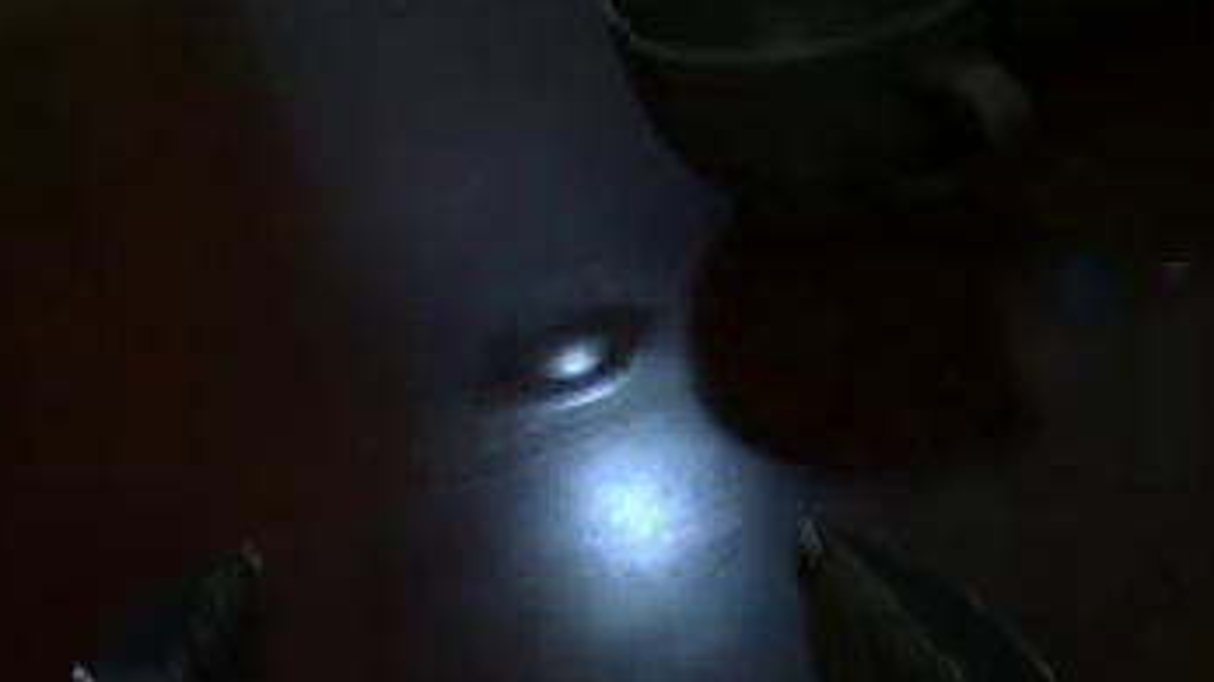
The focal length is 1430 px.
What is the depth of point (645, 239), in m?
0.38
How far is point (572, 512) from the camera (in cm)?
30.4
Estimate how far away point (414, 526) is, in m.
0.31
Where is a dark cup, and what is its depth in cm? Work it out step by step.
Position in the image: (876, 75)
Edges: (632, 75), (996, 32)
Size in the image = √((996 − 632)² + (75 − 32)²) = 367 px
Physical size ≈ 8.5 cm
Distance = focal length × physical size ÷ size in the image = 1430 × 8.5 ÷ 367 = 33.1 cm
